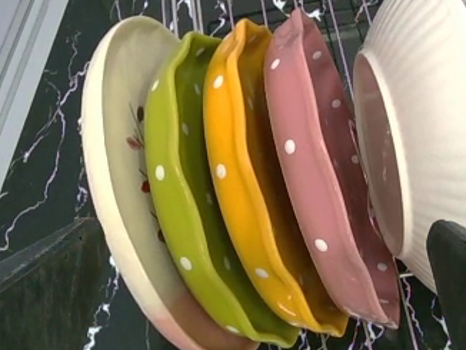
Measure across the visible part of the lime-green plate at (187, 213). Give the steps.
Real span ≈ 14.2 cm
Edges: (170, 59), (244, 335)
Span in the image = sqrt((244 - 170)^2 + (335 - 59)^2) = 286 px
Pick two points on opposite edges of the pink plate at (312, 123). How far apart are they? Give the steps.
Real span ≈ 16.0 cm
Edges: (283, 25), (367, 318)
Span in the image = sqrt((367 - 283)^2 + (318 - 25)^2) = 305 px
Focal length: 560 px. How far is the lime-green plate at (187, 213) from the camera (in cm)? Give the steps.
Distance = focal length * real span / span in the image = 560 * 14.2 / 286 = 27.8 cm
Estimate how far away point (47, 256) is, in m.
0.113
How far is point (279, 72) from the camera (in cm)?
27.3
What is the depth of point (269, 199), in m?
0.257
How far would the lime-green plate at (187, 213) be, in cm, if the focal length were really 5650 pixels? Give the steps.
Distance = focal length * real span / span in the image = 5650 * 14.2 / 286 = 280.5 cm
